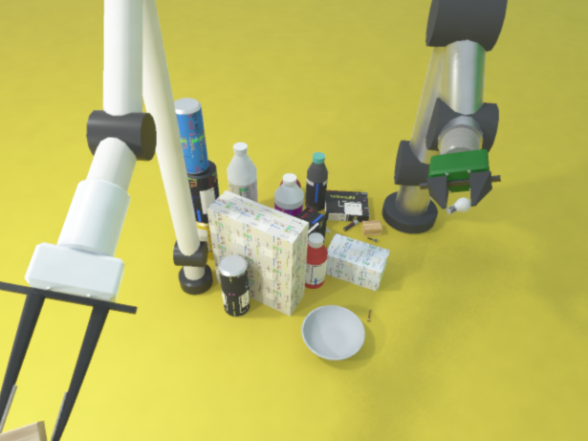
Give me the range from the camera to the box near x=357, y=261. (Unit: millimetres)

930mm

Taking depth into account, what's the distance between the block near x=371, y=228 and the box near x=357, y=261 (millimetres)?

157mm

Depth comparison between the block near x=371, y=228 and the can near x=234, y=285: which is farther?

the block

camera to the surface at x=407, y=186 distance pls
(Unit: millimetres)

1034mm

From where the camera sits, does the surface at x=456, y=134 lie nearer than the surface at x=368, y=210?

yes

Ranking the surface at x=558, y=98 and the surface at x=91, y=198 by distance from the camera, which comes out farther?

the surface at x=558, y=98

